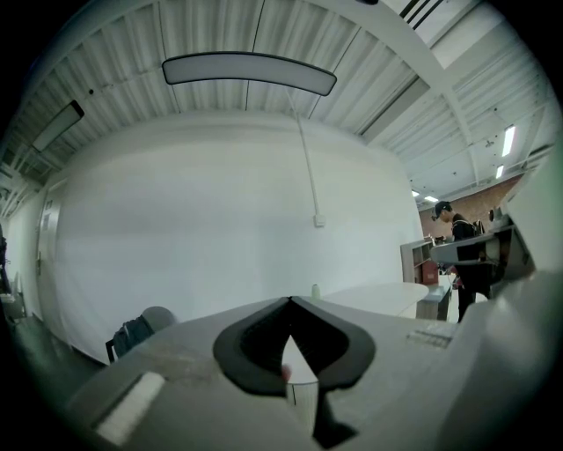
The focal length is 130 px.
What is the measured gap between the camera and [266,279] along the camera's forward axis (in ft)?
2.68

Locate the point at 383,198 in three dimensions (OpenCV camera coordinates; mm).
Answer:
(1151, -364, 1336)

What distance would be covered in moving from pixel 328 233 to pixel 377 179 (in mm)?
1083

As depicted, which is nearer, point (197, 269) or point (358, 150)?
point (197, 269)

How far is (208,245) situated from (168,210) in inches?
14.84

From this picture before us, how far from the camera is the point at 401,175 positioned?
164.5 centimetres

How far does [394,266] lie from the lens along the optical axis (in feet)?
3.94

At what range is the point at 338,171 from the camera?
3.879ft

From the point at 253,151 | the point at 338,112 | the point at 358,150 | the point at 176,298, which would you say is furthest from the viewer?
the point at 358,150

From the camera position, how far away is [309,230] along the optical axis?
3.177 ft

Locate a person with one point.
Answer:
[462, 230]

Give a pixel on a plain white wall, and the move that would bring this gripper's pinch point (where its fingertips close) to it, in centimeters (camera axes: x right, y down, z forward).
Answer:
[221, 203], offset (-44.3, -22.3, 71.0)

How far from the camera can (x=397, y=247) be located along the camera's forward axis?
49.86 inches

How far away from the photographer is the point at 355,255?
3.463 feet

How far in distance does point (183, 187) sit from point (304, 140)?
44.45 inches

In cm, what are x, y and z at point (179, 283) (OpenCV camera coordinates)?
(-66.5, 33.3, 65.2)

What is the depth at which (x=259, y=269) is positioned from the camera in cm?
81.6

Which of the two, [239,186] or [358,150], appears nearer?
[239,186]

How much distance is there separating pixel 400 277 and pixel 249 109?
2.47 metres
